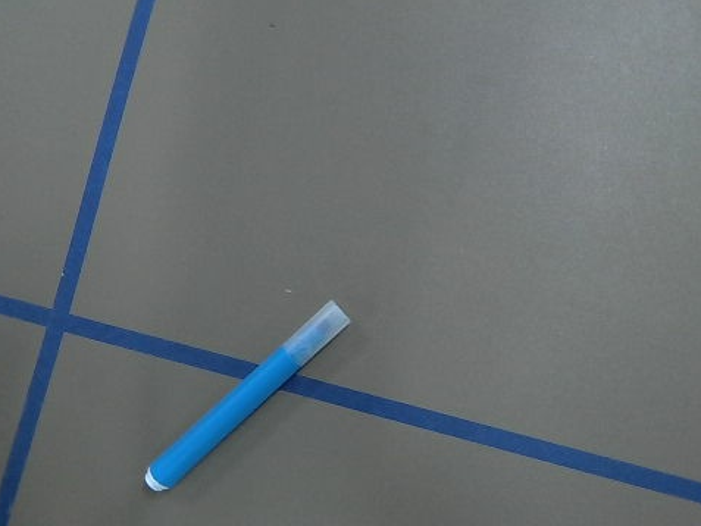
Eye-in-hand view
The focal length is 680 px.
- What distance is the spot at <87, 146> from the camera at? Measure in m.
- 0.381 meters.
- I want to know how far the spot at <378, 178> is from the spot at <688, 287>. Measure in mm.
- 169 millimeters.
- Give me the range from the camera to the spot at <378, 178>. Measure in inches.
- 14.3 inches.
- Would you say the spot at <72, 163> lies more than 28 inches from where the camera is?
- No.
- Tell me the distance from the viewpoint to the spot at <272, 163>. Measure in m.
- 0.370 meters.
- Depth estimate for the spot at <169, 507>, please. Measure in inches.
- 13.8 inches.
